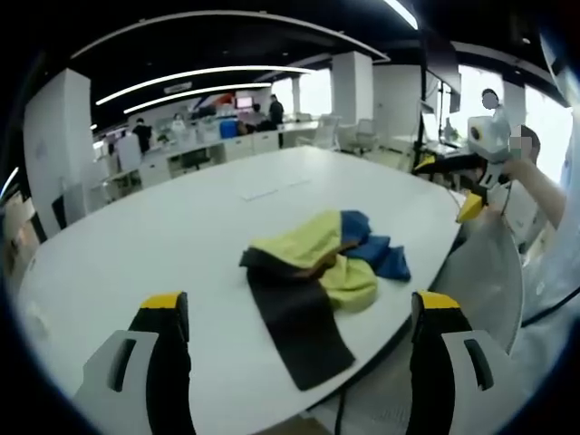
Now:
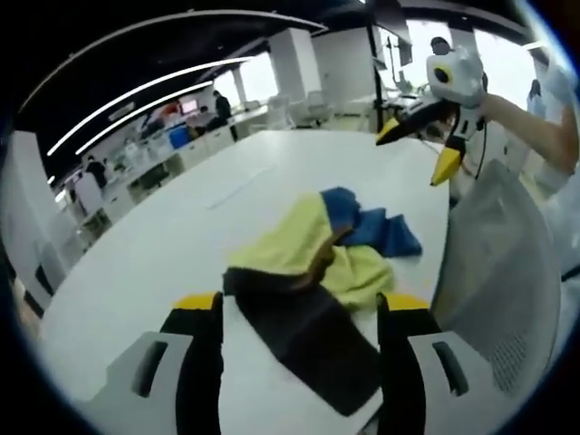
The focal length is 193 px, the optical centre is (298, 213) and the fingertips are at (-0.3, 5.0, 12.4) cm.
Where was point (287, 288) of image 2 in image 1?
[290, 275]
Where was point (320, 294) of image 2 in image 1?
[314, 287]
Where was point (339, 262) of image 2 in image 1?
[338, 267]
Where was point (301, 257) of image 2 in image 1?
[309, 256]
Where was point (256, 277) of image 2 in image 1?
[269, 260]
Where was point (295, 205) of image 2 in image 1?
[317, 216]
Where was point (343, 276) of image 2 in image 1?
[338, 278]
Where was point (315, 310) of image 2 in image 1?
[308, 297]
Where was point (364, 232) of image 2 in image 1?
[366, 250]
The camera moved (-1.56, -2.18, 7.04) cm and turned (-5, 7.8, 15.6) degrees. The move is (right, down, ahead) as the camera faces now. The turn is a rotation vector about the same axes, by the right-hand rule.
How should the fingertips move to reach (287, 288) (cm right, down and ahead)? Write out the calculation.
Match in image 1: (290, 275)
Lens distortion: too large to triangulate
Estimated depth ≈ 25.8 cm
Right of the camera ≈ -1.5 cm
Down from the camera ≈ 10.7 cm
From the fingertips = (right, down, depth) - fingertips = (-1.5, 10.7, 25.8) - (-0.3, 5.0, 12.4) = (-1.2, 5.7, 13.4) cm
Between the fingers? no
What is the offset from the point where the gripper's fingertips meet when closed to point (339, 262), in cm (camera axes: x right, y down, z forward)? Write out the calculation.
Match in image 1: (338, 267)
Lens distortion: small
Corrected for the turn = (338, 267) rotated by (5, -7.8, -15.6) degrees = (321, 240)
Disparity in y = 240 - 262 = -22 px
Pixels from centre = 240 - 213 = 27 px
Depth = (focal length × move down - pixels from centre × move ahead) / disparity = (193 × (-2.18) - 27 × 7.04) / (-22) = (-420.74 - 190.08) / (-22) = -610.82 / (-22) = 27.8 cm
Right of the camera ≈ 6.2 cm
Down from the camera ≈ 7.4 cm
From the fingertips = (right, down, depth) - fingertips = (6.2, 7.4, 27.8) - (-0.3, 5.0, 12.4) = (6.5, 2.4, 15.4) cm
Between the fingers? no
